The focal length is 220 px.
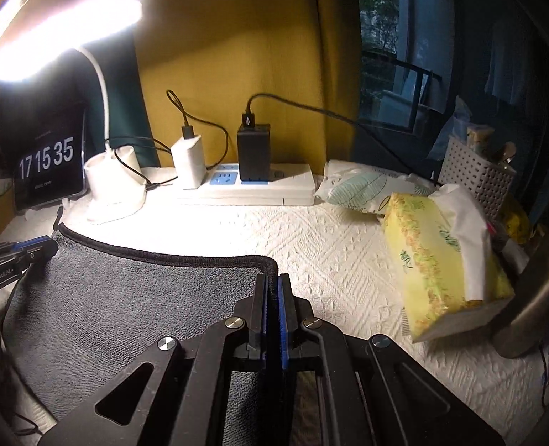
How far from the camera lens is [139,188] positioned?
0.289 m

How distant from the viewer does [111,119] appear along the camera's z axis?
0.270 m

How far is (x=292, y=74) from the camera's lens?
0.212 m

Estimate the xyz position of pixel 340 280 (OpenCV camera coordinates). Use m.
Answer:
(0.061, 0.053, 0.190)

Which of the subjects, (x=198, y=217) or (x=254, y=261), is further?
(x=198, y=217)

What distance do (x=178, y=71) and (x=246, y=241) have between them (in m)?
0.245

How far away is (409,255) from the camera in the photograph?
14.1cm

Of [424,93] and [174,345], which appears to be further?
[424,93]

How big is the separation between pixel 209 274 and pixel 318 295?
0.312 feet

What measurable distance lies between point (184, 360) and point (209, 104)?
290 millimetres

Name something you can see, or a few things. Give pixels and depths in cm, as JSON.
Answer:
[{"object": "grey towel", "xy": [139, 288], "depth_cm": 16.7}]

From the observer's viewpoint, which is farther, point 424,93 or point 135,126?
point 424,93

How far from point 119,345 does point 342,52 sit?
1.198 feet

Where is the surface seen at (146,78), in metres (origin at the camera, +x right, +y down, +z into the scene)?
(-0.190, -0.215, 0.232)

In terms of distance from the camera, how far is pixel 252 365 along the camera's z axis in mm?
64

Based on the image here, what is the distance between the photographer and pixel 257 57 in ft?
0.656

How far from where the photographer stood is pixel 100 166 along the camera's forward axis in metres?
0.236

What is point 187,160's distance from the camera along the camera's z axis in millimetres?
237
